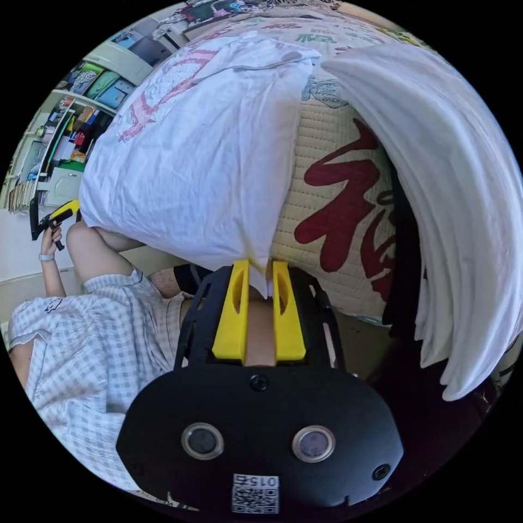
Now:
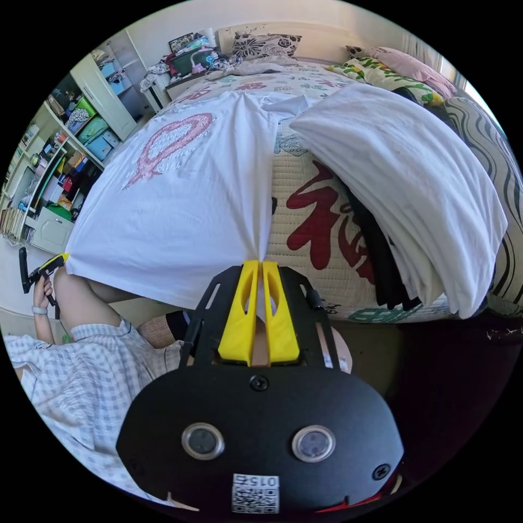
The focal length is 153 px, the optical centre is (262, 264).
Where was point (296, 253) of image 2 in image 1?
[305, 247]
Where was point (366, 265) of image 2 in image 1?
[386, 280]
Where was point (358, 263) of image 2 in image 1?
[377, 275]
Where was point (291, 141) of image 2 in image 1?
[327, 88]
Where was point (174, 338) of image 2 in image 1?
[180, 289]
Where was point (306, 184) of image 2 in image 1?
[339, 150]
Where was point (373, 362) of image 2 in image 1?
[367, 343]
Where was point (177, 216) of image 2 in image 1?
[171, 179]
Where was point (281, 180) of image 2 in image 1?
[304, 139]
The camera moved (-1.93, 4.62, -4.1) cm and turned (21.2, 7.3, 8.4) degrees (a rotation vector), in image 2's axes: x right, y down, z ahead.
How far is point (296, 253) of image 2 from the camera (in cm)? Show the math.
Same point in image 1: (305, 247)
Lens distortion: small
Corrected for the turn = (305, 247) rotated by (-21.2, -7.3, -8.4) degrees = (286, 299)
Shift in y = 299 - 253 = 46 px
Pixels from centre = 299 - 264 = 35 px
Depth = (focal length * move down - pixels from centre * move ahead) / shift = (153 * 4.62 - 35 * (-4.1)) / 46 = (706.86 - (-143.5)) / 46 = 850.36 / 46 = 18.5 cm
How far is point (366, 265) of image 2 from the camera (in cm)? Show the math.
Same point in image 1: (386, 280)
Lens distortion: too large to triangulate
Depth by eye: about 17.5 cm
